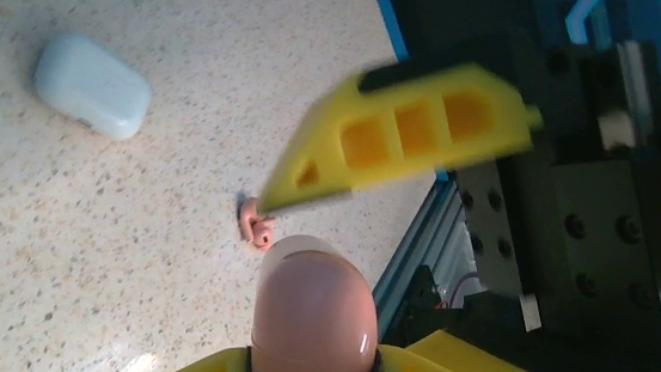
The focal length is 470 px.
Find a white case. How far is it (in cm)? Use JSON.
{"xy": [92, 85], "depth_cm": 24.2}
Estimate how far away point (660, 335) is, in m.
0.10
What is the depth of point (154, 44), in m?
0.30
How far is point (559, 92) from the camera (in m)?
0.10
